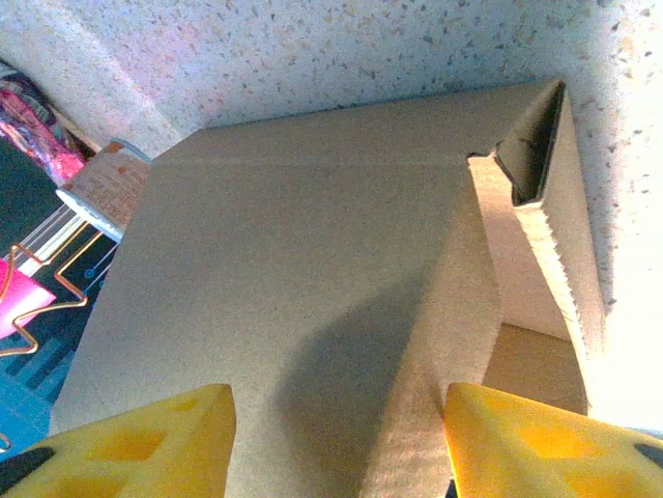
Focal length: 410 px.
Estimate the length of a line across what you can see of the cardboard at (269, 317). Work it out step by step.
True size ≈ 22.9 cm
Opposite edges: (81, 343), (595, 274)
Size in pixels = √((595 − 81)² + (343 − 274)²) = 519 px
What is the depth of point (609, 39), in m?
0.094
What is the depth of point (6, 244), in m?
0.720
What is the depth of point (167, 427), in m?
0.071
